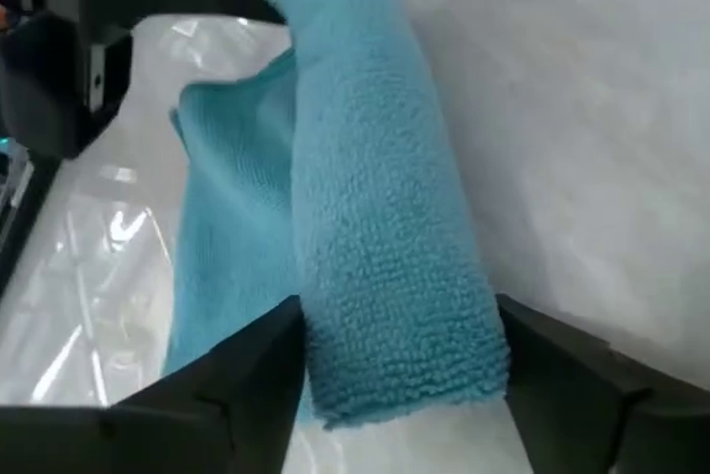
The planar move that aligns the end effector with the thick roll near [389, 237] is 0.5 centimetres to the left and 2.4 centimetres up.
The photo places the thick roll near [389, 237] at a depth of 9.4 centimetres.
